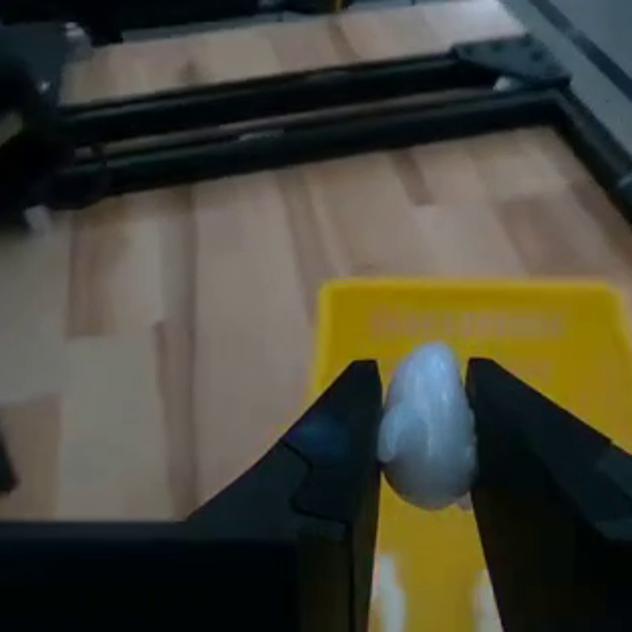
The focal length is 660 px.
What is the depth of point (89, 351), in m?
0.300
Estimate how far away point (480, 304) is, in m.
0.253
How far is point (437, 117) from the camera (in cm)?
39.7
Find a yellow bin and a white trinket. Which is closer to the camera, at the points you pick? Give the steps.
Yellow bin: pixel (550, 341), depth ~ 26.0 cm
White trinket: pixel (425, 425), depth ~ 9.4 cm
Depths: 9.4 < 26.0
Answer: white trinket
